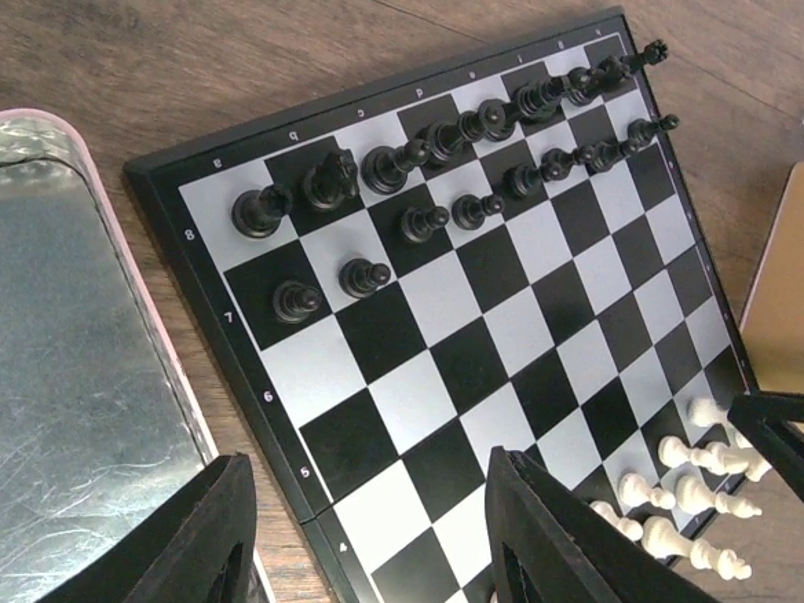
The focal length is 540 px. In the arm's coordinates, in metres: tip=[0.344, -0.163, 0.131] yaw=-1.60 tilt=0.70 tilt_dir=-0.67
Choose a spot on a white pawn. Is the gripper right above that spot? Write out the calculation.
White pawn: pixel (633, 490)
Where the gripper would land: (227, 412)
Error right in the image ≈ 0.194 m
Error up in the image ≈ -0.047 m
Image right, in the arm's axes = (cos(yaw), sin(yaw)) = (cos(-1.60), sin(-1.60)) = (-0.029, -1.000)
Image up, in the arm's axes = (-sin(yaw), cos(yaw)) = (1.000, -0.029)
Move = error right × image right + error up × image up = 0.194 × (-0.029, -1.000) + (-0.047) × (1.000, -0.029) = (-0.053, -0.193) m
Goal = tip + move = (0.344, -0.163) + (-0.053, -0.193) = (0.291, -0.356) m
Length of the move = √((-0.053)² + (-0.193)²) = 0.200 m
Lined up (within 0.02 m)? 0.200 ≥ 0.02, so no
